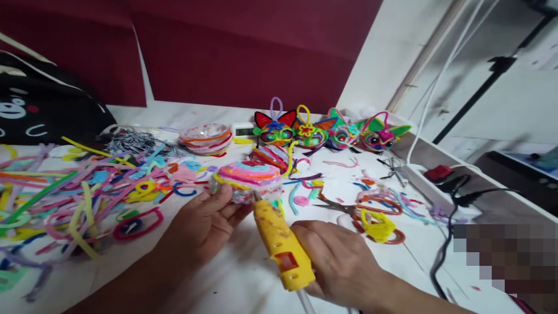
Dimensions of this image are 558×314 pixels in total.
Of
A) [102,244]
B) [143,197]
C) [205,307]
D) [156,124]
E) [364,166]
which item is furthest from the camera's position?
[156,124]

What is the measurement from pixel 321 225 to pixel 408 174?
0.379 m

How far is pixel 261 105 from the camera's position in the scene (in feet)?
2.270

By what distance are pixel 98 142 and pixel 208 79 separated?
368 millimetres

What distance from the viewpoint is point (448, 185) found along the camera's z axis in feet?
1.351

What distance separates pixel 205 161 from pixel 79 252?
0.910 ft

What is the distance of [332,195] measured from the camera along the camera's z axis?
39.4cm

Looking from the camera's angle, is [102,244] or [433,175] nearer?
[102,244]

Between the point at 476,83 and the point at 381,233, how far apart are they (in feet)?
2.282

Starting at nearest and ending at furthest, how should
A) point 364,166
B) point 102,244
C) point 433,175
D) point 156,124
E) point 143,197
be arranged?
point 102,244 → point 143,197 → point 433,175 → point 364,166 → point 156,124

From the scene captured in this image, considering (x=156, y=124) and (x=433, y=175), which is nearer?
(x=433, y=175)

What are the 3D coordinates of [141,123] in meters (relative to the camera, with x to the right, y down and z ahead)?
(-0.381, -0.122, 0.568)

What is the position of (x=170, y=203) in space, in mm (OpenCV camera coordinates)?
(-183, 104, 337)

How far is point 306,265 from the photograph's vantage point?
16.9 centimetres

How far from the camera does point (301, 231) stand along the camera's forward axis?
19.7cm

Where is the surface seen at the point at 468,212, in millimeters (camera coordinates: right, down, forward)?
(344, 133, 360)

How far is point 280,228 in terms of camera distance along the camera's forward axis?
0.620ft

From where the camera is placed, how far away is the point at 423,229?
1.134 ft

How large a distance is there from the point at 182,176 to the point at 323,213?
273 mm

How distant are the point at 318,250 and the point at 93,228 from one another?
28.4 centimetres

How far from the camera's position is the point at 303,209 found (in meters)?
0.357

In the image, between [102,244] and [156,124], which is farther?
[156,124]

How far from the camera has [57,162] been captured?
387 mm
